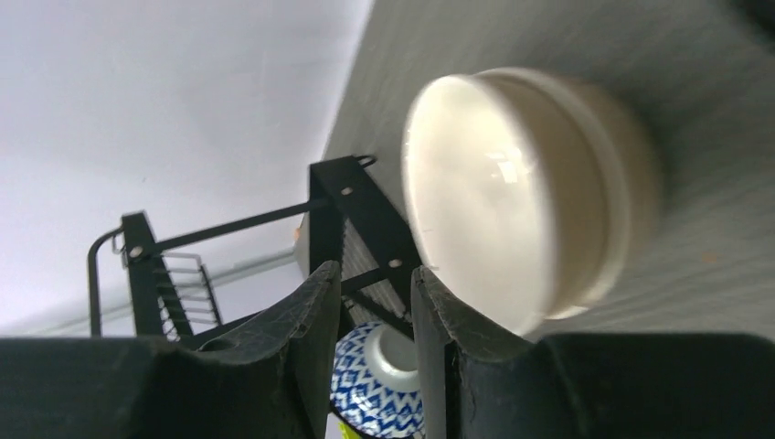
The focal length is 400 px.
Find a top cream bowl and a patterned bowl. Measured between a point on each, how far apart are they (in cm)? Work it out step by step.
Top cream bowl: at (531, 182), depth: about 12.9 cm
Patterned bowl: at (375, 380), depth: about 34.2 cm
Gap in the image plane: about 15.8 cm
Depth gap = 34.2 - 12.9 = 21.3 cm
Distance = sqrt(gap in the image plane^2 + depth gap^2) = sqrt(15.8^2 + 21.3^2) = 26.5 cm
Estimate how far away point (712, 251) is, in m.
0.168
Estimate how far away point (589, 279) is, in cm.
14.3
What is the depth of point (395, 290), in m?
0.316
